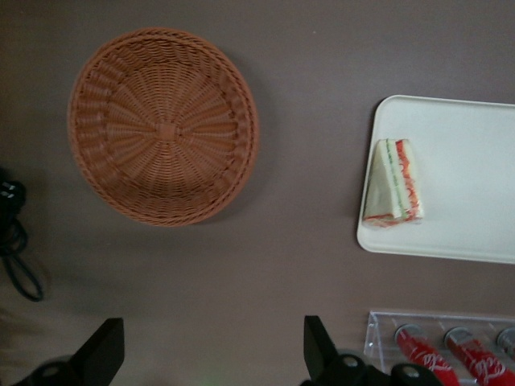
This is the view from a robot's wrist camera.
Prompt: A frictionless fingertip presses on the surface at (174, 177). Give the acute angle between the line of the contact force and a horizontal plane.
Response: 86 deg.

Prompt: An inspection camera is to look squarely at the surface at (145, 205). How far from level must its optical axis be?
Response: 40 deg.

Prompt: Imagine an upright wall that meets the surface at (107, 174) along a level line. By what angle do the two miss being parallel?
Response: 39 deg.

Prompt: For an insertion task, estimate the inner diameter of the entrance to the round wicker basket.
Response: 27.7 centimeters.

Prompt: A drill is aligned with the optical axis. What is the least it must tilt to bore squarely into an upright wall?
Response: 79 deg.

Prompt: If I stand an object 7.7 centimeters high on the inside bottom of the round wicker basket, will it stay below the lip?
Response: No.

